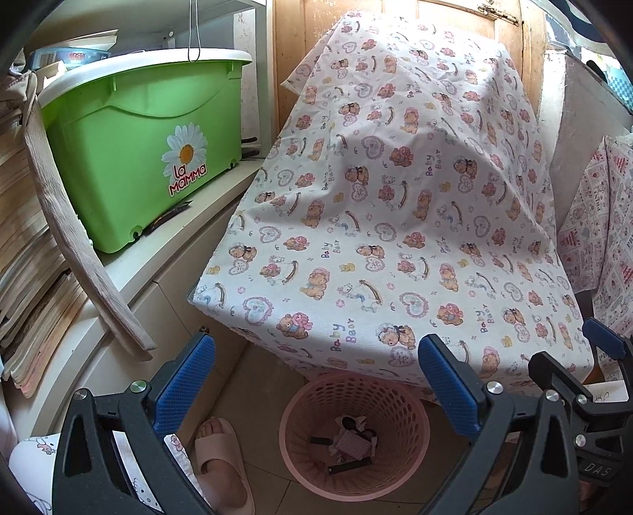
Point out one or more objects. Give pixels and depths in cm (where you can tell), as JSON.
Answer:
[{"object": "pink perforated waste basket", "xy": [300, 447]}, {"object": "pink slipper", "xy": [215, 447], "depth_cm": 38.9}, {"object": "green lidded bin", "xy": [143, 150], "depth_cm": 25.4}, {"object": "teddy-bear cloth", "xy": [395, 222], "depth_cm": 34.7}]

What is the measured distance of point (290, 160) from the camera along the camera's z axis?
40.3 centimetres

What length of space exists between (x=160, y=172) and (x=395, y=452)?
65.9 cm

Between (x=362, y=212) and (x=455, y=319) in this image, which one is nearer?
(x=455, y=319)

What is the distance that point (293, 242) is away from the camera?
0.33 meters

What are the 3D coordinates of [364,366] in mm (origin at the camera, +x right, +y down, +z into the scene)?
(52, 106, 233)

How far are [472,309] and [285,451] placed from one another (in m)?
0.33

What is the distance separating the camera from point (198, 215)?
0.36 metres

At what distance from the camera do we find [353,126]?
1.073 ft

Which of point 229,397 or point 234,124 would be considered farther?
point 229,397

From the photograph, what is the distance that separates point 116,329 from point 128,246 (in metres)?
0.14

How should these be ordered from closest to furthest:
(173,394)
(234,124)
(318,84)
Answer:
1. (173,394)
2. (318,84)
3. (234,124)

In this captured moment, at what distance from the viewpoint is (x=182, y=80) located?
0.25 metres

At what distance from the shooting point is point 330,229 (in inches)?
13.79

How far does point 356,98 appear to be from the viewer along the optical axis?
1.106ft

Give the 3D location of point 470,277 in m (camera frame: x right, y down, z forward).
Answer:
(0.206, 0.018, 0.275)

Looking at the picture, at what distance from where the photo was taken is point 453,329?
0.726 feet

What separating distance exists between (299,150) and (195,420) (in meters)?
0.62
